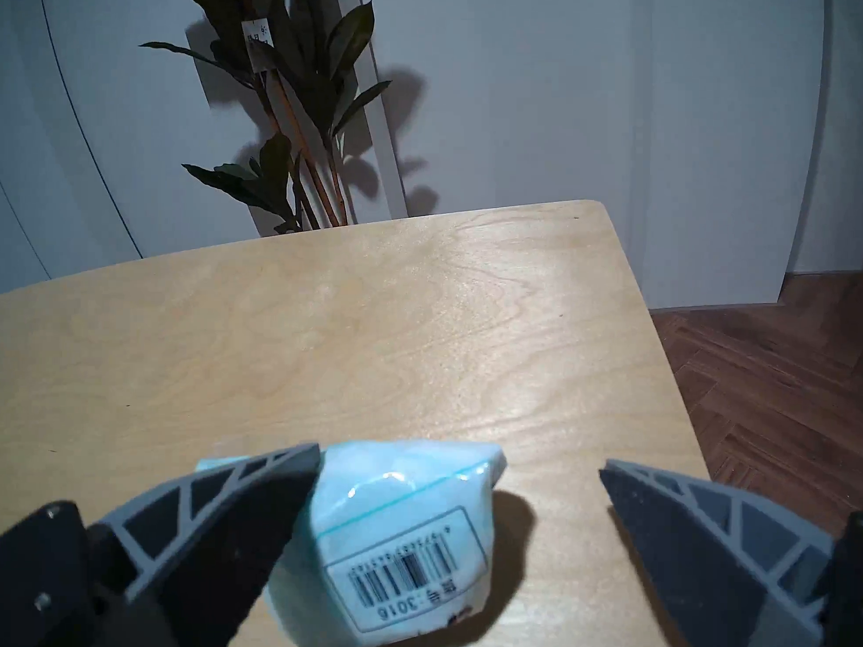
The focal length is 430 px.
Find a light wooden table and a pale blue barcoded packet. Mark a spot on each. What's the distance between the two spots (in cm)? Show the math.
Light wooden table: at (331, 321), depth ≈ 25.6 cm
Pale blue barcoded packet: at (398, 540), depth ≈ 9.6 cm
Offset in the image plane ≈ 8.7 cm
Depth offset = 25.6 - 9.6 = 16.0 cm
Distance = √(offset in the image plane² + depth offset²) = √(8.7² + 16.0²) = 18.2 cm
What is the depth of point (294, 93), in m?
1.094
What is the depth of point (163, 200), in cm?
161.3
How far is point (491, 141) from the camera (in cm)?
136.9
